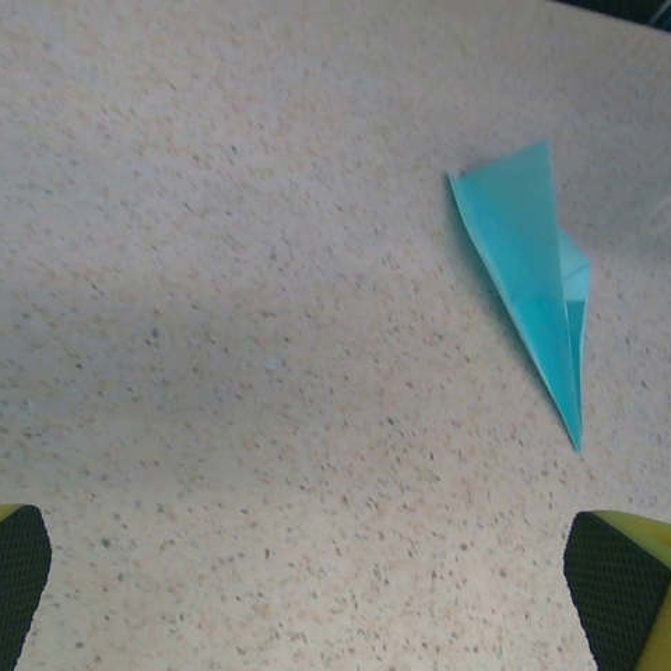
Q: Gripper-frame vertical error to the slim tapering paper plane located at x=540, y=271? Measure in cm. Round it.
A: The gripper's vertical error to the slim tapering paper plane located at x=540, y=271, expressed in its own frame, is 5 centimeters down.
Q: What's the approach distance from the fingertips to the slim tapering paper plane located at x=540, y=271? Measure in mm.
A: Around 259 millimeters to go.
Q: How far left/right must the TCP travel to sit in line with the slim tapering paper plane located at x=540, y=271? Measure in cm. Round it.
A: For the slim tapering paper plane located at x=540, y=271: 15 centimeters to the right.
